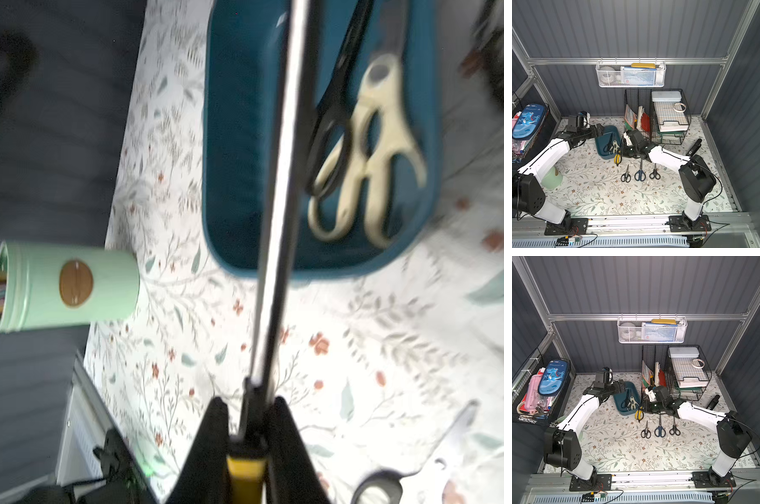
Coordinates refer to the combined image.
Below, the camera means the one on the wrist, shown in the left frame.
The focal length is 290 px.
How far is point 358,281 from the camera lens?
210 mm

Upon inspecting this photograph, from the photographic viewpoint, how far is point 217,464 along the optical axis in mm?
67

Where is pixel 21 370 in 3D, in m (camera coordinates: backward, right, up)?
(-0.541, -0.433, -0.208)

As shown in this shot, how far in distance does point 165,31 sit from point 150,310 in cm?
38.8

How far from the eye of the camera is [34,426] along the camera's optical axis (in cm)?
58.5

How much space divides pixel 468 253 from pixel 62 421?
77.3 cm

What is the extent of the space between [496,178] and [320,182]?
0.105 meters

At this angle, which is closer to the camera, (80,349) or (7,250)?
(7,250)

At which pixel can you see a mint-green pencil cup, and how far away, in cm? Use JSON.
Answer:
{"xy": [65, 285], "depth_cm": 36.2}

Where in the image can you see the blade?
(279, 196)

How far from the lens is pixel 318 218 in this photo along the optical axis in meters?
0.230

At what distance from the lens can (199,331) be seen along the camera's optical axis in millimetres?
329

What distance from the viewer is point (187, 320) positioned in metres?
0.348

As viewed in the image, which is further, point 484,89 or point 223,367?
point 223,367

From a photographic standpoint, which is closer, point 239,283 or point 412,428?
point 412,428

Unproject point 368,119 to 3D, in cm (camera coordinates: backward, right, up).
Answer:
(-20.4, 8.3, 8.8)

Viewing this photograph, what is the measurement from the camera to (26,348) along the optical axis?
0.537 meters

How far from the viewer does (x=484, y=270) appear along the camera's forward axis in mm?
162

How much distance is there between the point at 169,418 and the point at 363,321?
277 mm
